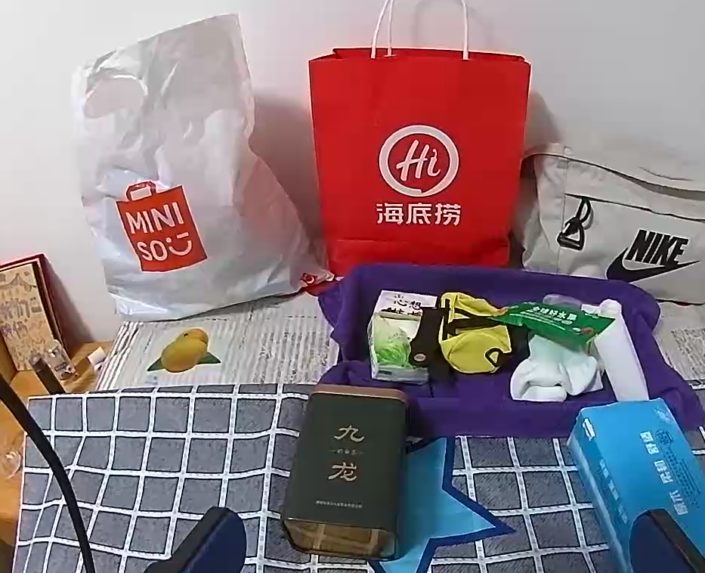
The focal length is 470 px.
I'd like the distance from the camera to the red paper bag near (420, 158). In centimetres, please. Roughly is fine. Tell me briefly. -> Approximately 49 centimeters.
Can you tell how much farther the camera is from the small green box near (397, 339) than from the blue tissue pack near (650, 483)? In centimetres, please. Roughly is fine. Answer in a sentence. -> I'd say 17 centimeters.
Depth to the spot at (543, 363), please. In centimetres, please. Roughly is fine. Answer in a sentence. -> The camera is 40 centimeters from the spot at (543, 363).
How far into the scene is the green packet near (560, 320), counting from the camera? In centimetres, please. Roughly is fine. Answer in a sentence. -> It's about 41 centimeters away.
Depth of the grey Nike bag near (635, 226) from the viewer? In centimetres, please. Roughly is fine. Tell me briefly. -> About 49 centimeters.
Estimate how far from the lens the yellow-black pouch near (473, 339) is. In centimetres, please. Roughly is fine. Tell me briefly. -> Roughly 42 centimeters from the viewpoint.
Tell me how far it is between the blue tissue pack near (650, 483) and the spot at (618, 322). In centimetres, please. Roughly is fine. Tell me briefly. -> About 16 centimeters apart.
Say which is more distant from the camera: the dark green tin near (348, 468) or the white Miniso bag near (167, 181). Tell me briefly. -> the white Miniso bag
